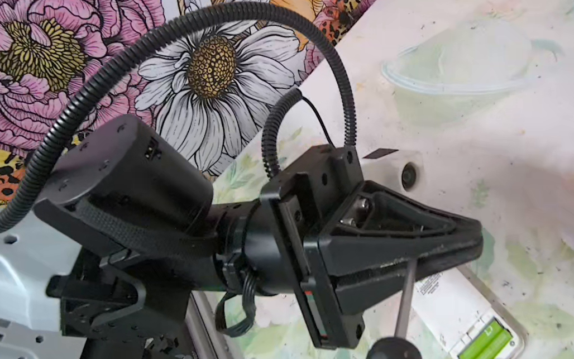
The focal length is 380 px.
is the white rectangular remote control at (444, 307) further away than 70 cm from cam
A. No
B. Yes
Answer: A.
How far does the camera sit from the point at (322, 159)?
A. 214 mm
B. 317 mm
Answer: A.
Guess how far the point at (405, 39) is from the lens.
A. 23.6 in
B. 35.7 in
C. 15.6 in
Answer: A.
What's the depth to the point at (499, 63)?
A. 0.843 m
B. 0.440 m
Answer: B.
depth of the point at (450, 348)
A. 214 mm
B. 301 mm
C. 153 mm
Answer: B.
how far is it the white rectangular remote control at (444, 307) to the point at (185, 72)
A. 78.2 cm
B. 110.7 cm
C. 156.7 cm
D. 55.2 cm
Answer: D.
